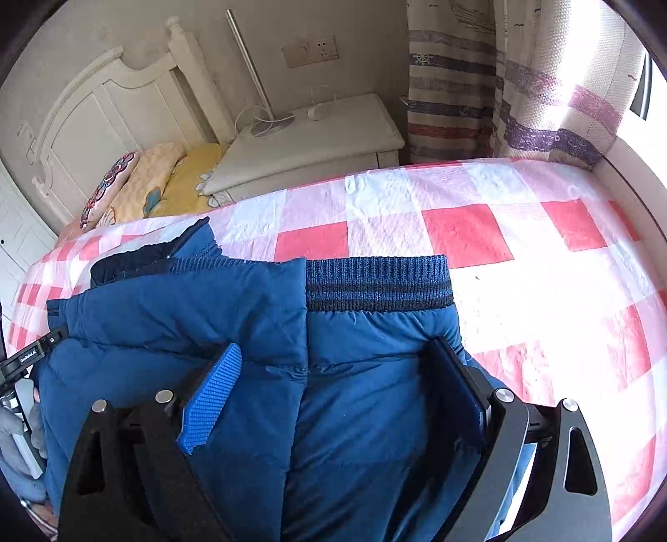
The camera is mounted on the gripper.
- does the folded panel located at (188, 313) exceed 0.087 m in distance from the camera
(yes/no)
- Yes.
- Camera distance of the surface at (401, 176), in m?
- 0.203 m.
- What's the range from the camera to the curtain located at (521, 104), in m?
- 0.146 m.
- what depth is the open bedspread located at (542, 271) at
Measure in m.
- 0.127 m.
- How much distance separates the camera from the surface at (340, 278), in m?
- 0.112 m.
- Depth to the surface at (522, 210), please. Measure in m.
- 0.156 m.
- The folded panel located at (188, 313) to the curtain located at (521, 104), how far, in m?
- 0.299 m.
